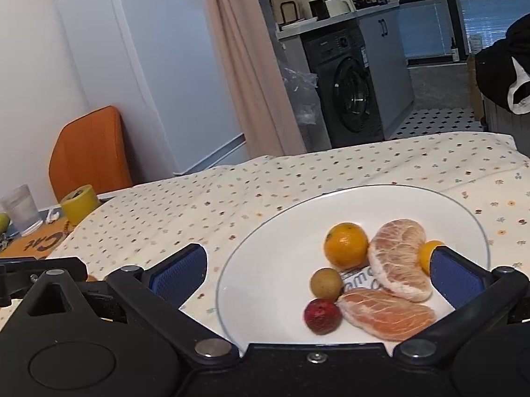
Question: Which direction, right or left, would a camera pan that heads away from the peeled pomelo segment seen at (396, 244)?
Answer: Left.

Question: Which side, left or right, should the arm veer to deliberately nudge the peeled pomelo segment?
Answer: Right.

